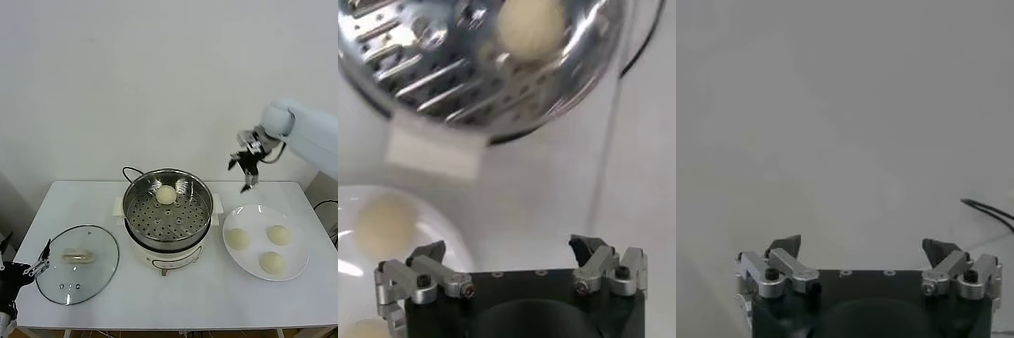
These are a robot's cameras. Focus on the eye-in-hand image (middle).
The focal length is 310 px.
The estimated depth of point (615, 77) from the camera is 50.8 centimetres.
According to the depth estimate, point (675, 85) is 52.8 centimetres from the camera.
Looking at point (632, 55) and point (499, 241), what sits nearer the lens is point (499, 241).
